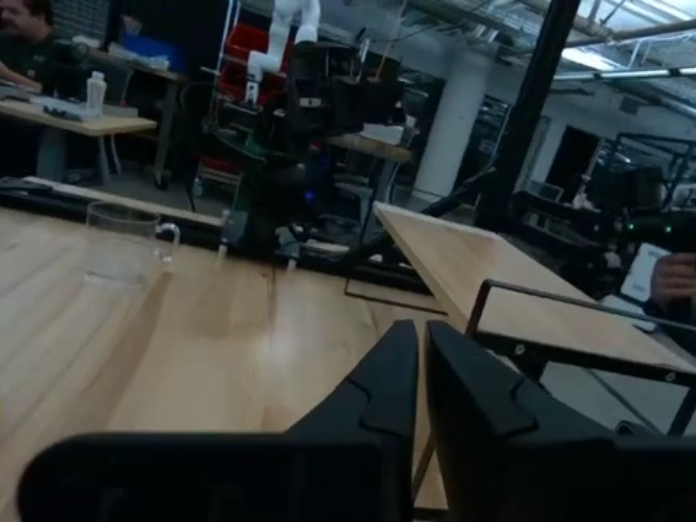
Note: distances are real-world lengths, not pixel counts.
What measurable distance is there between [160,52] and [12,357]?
176.39 inches

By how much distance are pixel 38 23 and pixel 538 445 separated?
3084 millimetres

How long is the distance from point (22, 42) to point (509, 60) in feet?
12.997

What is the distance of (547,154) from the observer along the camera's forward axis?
14.260 feet

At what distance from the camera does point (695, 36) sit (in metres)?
3.993

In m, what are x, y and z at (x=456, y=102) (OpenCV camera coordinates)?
(1.078, -1.579, 4.613)

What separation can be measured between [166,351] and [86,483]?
1.416 feet

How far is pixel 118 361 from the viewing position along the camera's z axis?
40.8 cm

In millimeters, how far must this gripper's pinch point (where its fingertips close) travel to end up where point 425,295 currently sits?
683

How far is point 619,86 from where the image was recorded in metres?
4.263

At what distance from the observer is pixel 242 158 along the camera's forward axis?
2.312ft

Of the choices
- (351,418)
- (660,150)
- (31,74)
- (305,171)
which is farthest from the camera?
(660,150)

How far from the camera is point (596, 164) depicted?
425.2 centimetres

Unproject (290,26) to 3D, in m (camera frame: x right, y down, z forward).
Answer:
(-0.298, -1.231, 2.503)

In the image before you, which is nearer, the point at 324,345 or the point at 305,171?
the point at 324,345

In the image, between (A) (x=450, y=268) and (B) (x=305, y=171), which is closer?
(A) (x=450, y=268)

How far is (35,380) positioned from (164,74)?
432.4 cm

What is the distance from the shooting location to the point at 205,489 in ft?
0.117

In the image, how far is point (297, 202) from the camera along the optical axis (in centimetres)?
72.4

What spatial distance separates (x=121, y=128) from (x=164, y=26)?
8.496 ft

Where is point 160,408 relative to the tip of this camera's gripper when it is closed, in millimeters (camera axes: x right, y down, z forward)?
(-161, 92, 259)

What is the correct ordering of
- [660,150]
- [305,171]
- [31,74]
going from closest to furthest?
[305,171] < [31,74] < [660,150]

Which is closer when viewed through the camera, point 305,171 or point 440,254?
point 440,254

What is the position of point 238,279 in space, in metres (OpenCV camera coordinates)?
(-0.145, 0.025, 0.641)

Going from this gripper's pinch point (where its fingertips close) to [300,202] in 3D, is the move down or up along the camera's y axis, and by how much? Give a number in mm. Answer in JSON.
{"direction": "up", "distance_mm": 109}

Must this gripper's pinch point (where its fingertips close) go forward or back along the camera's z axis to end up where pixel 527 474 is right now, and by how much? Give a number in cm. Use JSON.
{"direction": "back", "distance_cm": 5.7}

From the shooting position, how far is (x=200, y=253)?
0.695 m
